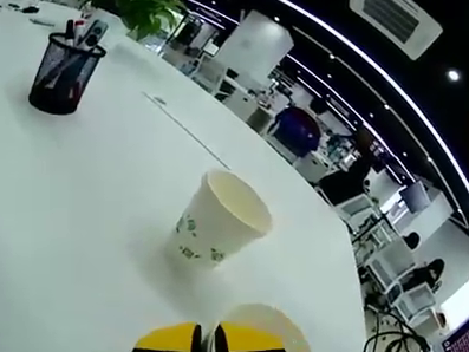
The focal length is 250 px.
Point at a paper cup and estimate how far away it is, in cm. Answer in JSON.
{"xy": [226, 216], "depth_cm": 18.8}
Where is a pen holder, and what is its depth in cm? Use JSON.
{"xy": [66, 69], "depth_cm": 24.3}
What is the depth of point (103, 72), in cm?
50.2
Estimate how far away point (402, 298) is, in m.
2.281
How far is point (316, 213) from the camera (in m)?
0.720
